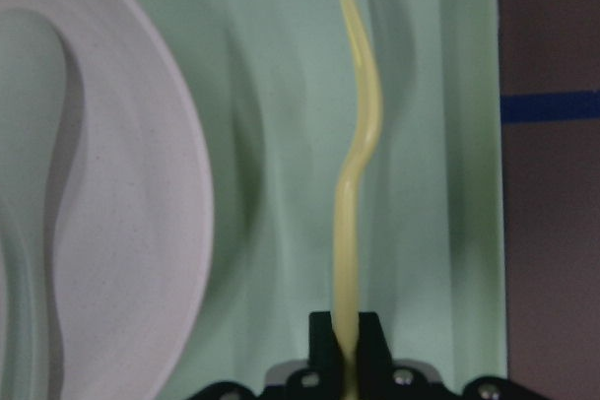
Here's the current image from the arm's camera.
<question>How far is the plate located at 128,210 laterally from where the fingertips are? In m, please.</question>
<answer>Left by 0.079 m.</answer>
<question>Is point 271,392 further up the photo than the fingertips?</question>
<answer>No.</answer>
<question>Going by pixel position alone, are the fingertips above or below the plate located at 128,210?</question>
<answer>Below.</answer>
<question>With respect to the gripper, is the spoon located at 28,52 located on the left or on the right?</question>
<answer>Left.</answer>
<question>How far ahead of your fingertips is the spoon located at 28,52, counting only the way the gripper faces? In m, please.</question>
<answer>0.009 m.</answer>
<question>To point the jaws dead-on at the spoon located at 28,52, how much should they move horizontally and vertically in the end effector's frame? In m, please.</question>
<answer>Left by 0.111 m, up by 0.101 m.</answer>
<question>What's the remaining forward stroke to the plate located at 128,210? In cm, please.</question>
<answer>1.2 cm.</answer>
